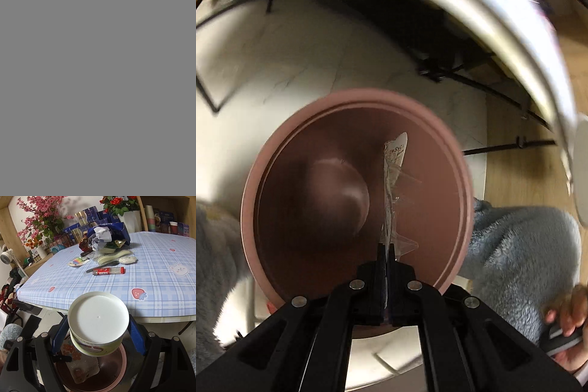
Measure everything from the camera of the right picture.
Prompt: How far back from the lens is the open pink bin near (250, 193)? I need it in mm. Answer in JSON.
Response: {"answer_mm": 107}

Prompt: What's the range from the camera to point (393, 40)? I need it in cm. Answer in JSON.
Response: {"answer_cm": 53.0}

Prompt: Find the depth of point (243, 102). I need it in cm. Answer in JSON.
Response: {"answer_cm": 31.4}

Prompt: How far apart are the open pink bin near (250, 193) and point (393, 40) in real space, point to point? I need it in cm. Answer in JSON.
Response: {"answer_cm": 74.2}

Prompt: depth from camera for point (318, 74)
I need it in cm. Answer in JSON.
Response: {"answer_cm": 41.5}

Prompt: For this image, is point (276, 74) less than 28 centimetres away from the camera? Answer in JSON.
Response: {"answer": false}

